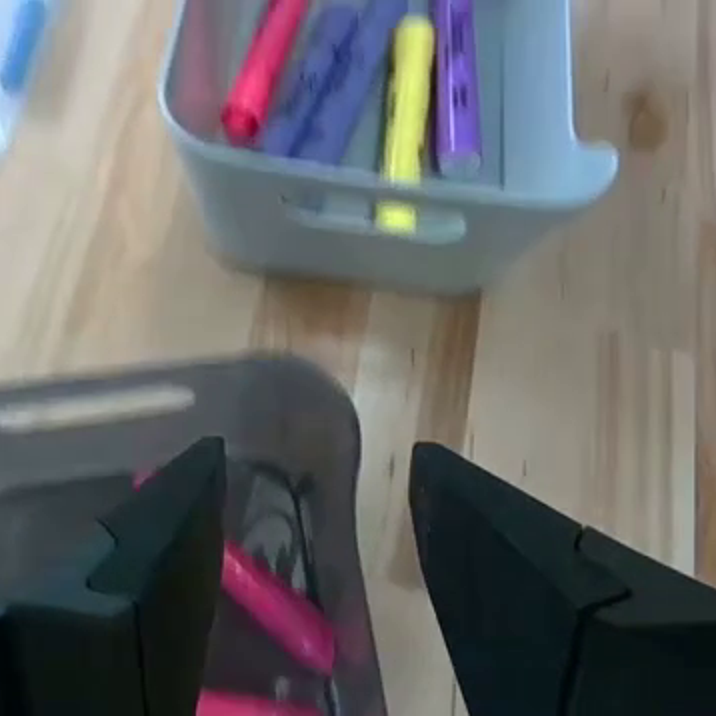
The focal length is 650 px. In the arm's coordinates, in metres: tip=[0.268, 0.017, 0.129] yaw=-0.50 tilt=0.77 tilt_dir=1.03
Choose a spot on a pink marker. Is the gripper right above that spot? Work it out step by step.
Pink marker: at (269, 609)
Spot straight below the gripper: (286, 568)
Gap right in the picture ≈ -0.006 m
Gap up in the picture ≈ -0.014 m
Picture right, in the arm's axes = (cos(yaw), sin(yaw)) = (cos(-0.50), sin(-0.50)) = (0.878, -0.479)
Picture up, in the arm's axes = (-sin(yaw), cos(yaw)) = (0.479, 0.878)
Move = gap right × picture right + gap up × picture up = -0.006 × (0.878, -0.479) + (-0.014) × (0.479, 0.878) = (-0.012, -0.009) m
Goal = tip + move = (0.268, 0.017) + (-0.012, -0.009) = (0.256, 0.008) m
Distance to move = √((-0.012)² + (-0.009)²) = 0.015 m
Lined up (within 0.02 m)? 0.015 < 0.02, so yes
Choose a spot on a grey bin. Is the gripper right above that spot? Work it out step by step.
Grey bin: at (399, 197)
Spot straight below the gripper: (286, 568)
Gap right in the picture ≈ 0.029 m
Gap up in the picture ≈ 0.097 m
Picture right, in the arm's axes = (cos(yaw), sin(yaw)) = (cos(-0.50), sin(-0.50)) = (0.878, -0.479)
Picture up, in the arm's axes = (-sin(yaw), cos(yaw)) = (0.479, 0.878)
Move = gap right × picture right + gap up × picture up = 0.029 × (0.878, -0.479) + 0.097 × (0.479, 0.878) = (0.072, 0.071) m
Goal = tip + move = (0.268, 0.017) + (0.072, 0.071) = (0.340, 0.088) m
Distance to move = √(0.072² + 0.071²) = 0.101 m
Lined up (within 0.02 m)? 0.101 ≥ 0.02, so no
